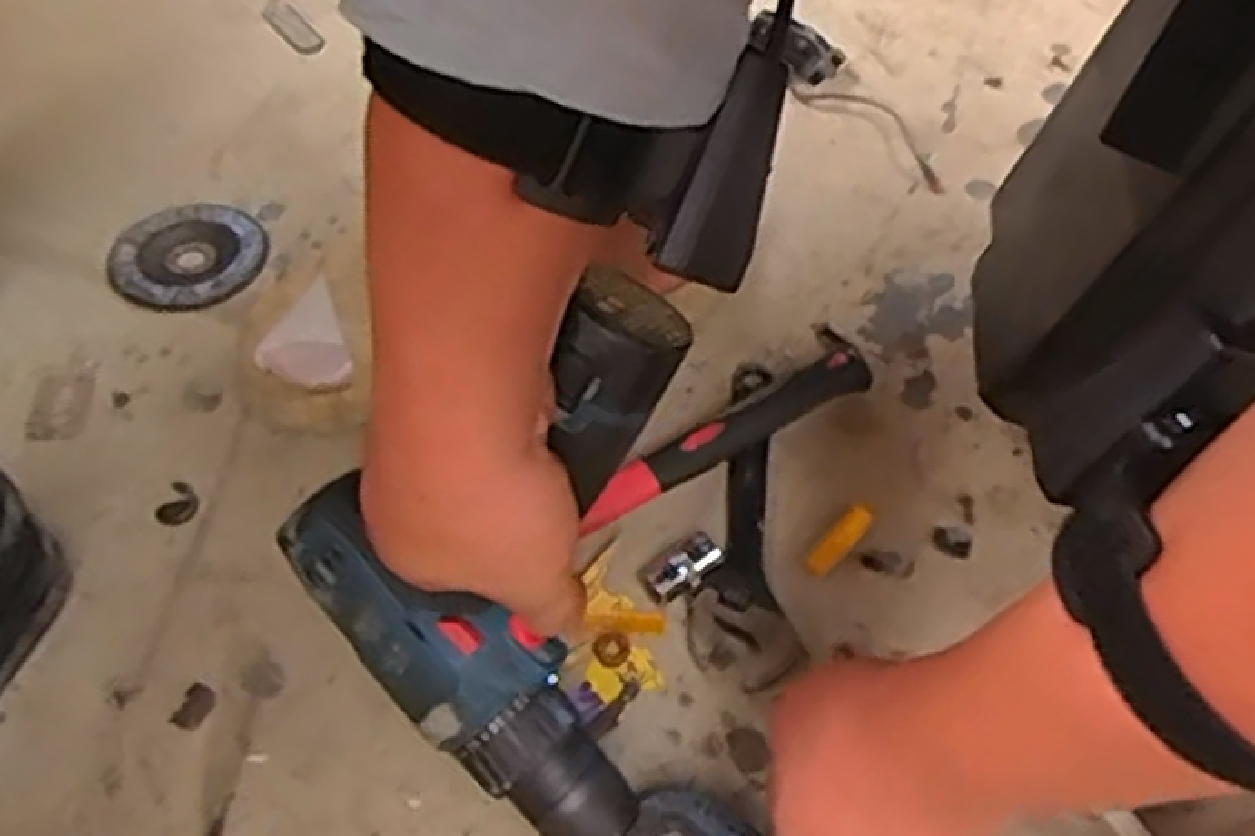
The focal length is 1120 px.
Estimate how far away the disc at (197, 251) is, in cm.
68.0
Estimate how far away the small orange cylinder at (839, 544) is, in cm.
58.7
